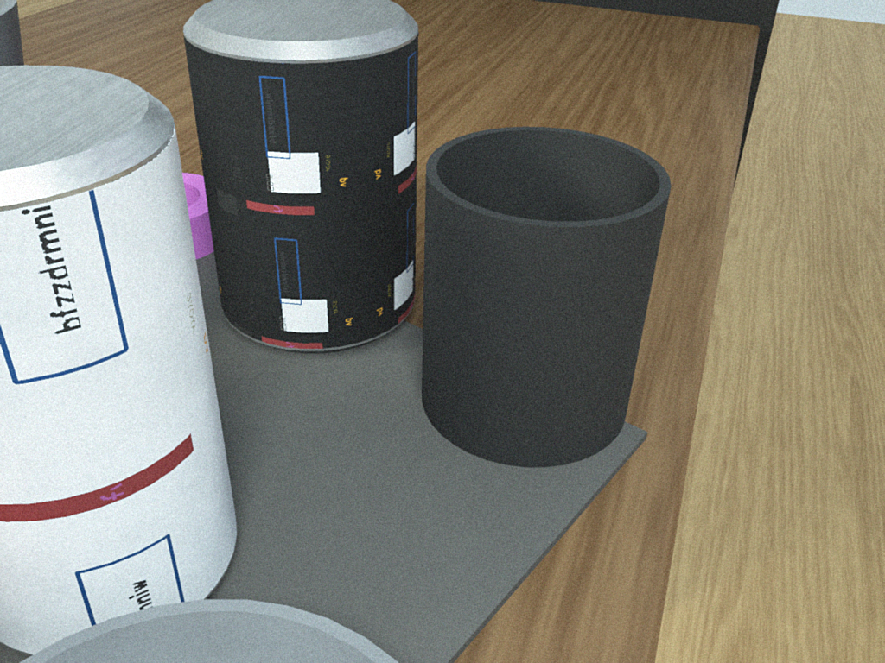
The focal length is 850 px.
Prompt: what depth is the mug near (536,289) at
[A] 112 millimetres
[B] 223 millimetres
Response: B

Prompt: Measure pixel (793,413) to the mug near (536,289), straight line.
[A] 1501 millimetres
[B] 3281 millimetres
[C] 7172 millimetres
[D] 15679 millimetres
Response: A

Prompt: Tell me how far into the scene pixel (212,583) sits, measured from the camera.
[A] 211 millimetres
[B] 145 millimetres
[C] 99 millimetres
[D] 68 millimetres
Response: A

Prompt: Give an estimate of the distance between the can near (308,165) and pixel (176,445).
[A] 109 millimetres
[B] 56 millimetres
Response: A

